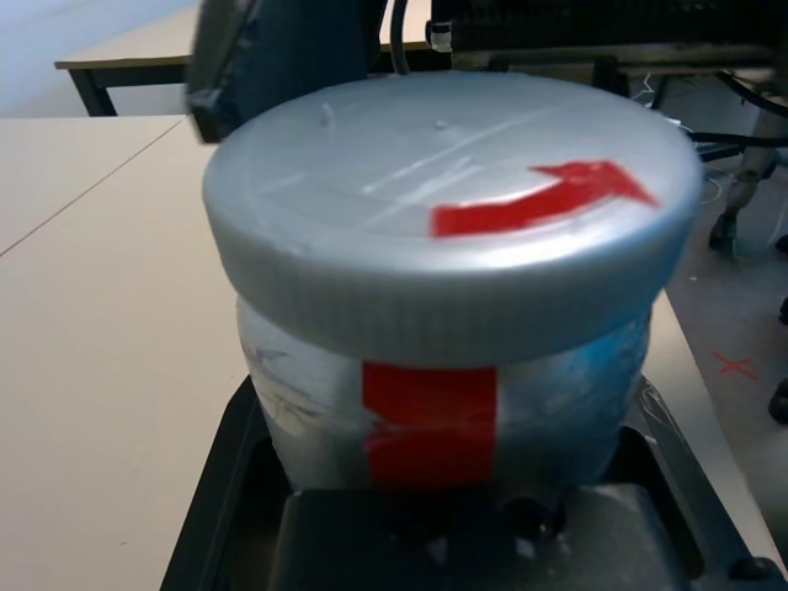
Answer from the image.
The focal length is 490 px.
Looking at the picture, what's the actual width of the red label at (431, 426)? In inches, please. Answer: About 0.6 inches
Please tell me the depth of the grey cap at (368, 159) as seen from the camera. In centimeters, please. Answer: About 6.5 centimeters
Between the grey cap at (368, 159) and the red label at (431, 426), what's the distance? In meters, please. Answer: About 0.036 meters
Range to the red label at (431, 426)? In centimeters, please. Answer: About 6.2 centimeters
